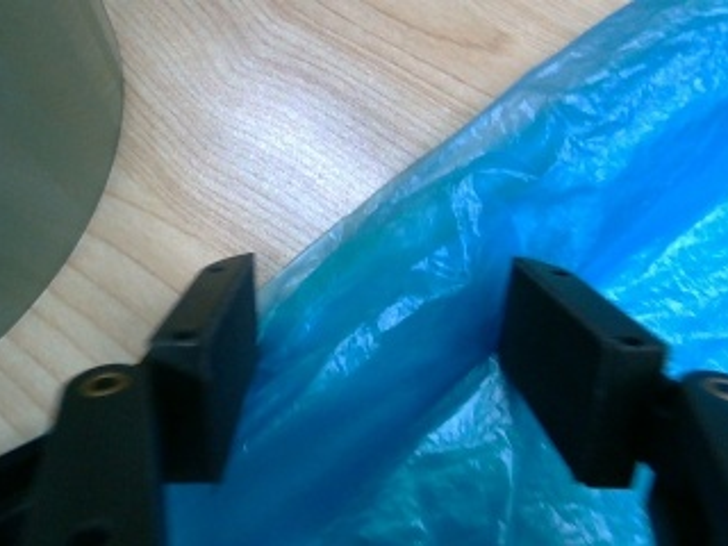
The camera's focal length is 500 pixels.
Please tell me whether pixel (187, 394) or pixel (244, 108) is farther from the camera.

pixel (244, 108)

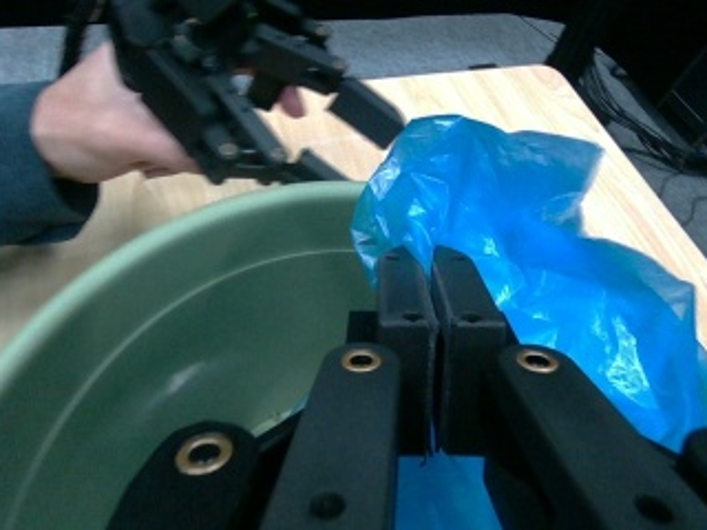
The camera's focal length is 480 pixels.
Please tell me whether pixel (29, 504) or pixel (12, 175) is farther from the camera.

pixel (12, 175)

